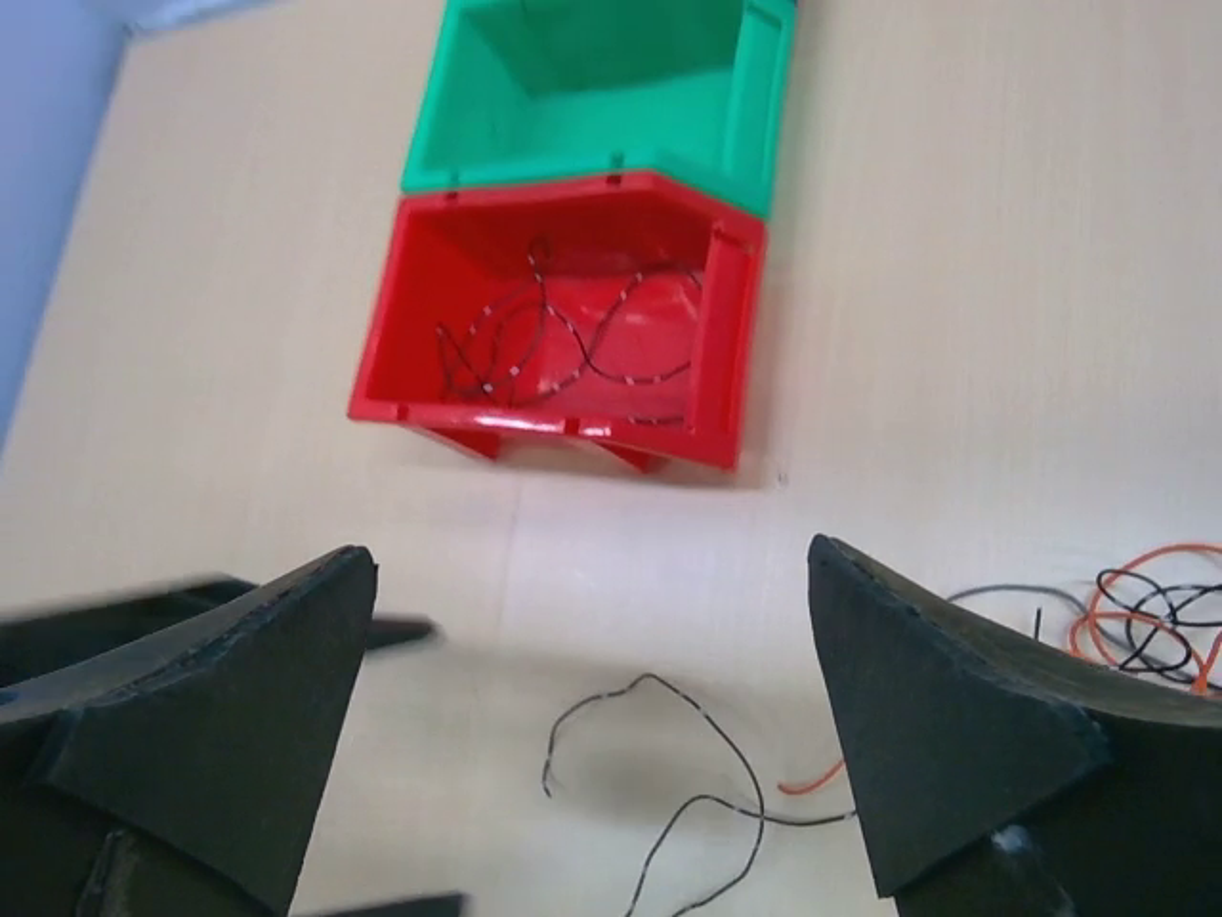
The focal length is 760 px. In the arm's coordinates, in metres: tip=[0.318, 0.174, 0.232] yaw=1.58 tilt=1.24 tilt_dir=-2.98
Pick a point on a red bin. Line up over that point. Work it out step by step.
Red bin: at (579, 310)
Spot straight below the gripper: (800, 648)
Offset right in the image ≈ -0.100 m
Offset up in the image ≈ 0.182 m
Image right, in the arm's axes = (cos(yaw), sin(yaw)) = (cos(1.58), sin(1.58)) = (-0.009, 1.000)
Image up, in the arm's axes = (-sin(yaw), cos(yaw)) = (-1.000, -0.009)
Move = offset right · image right + offset up · image up = -0.100 · (-0.009, 1.000) + 0.182 · (-1.000, -0.009) = (-0.181, -0.102) m
New position = tip + move = (0.318, 0.174) + (-0.181, -0.102) = (0.137, 0.072) m
Distance to move = √((-0.181)² + (-0.102)²) = 0.208 m
Lined up already (within 0.02 m)? 0.208 ≥ 0.02, so no
